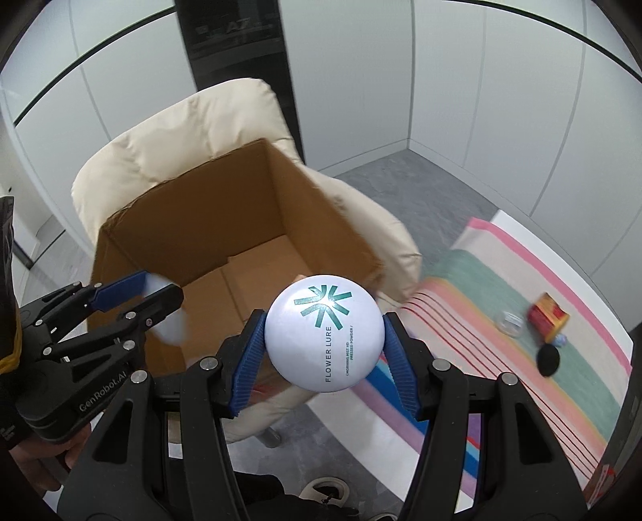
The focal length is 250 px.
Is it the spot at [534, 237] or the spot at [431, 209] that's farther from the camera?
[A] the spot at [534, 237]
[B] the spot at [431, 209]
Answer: [B]
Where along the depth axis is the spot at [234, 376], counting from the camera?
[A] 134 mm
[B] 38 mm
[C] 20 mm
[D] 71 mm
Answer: [D]
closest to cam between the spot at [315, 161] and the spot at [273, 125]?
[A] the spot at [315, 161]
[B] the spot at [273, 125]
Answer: [B]
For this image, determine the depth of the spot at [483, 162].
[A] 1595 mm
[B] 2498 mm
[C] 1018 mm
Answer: [C]
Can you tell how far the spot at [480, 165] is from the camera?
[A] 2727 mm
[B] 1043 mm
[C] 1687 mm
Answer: [B]
